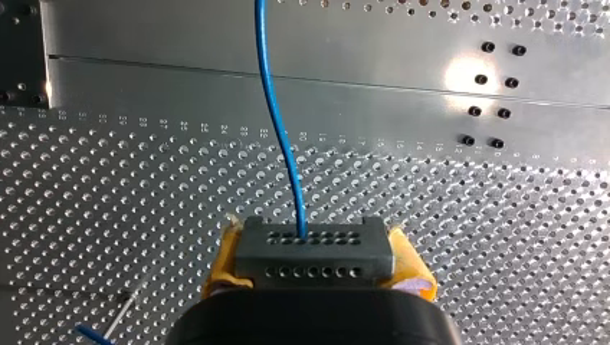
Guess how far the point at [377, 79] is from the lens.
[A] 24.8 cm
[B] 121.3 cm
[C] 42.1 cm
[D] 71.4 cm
C
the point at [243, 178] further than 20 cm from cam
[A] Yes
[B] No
A
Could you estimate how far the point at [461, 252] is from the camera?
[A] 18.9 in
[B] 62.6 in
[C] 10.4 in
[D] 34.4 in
A
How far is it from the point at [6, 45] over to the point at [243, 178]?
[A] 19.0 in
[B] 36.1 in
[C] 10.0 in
C
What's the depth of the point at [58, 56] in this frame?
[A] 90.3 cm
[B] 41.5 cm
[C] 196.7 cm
B
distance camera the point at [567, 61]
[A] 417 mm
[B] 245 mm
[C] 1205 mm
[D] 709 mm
A
